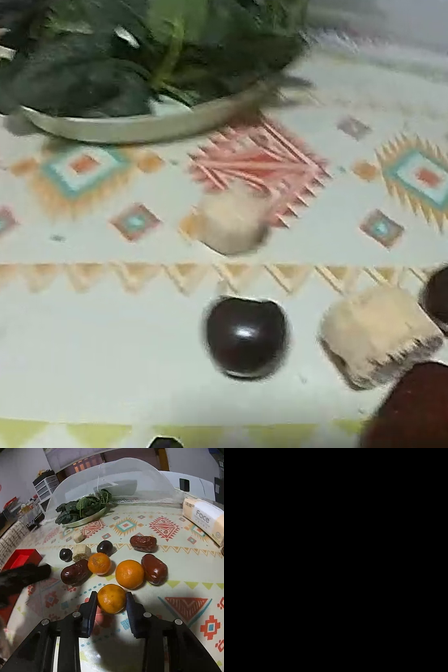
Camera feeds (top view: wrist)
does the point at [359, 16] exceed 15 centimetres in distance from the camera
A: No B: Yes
B: Yes
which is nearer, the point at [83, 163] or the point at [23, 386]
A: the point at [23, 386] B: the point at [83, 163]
A: the point at [23, 386]
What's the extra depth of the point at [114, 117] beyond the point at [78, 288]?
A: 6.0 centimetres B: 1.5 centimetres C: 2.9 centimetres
A: 6.0 centimetres
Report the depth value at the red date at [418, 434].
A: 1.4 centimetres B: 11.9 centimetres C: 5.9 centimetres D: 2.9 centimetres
B: 11.9 centimetres
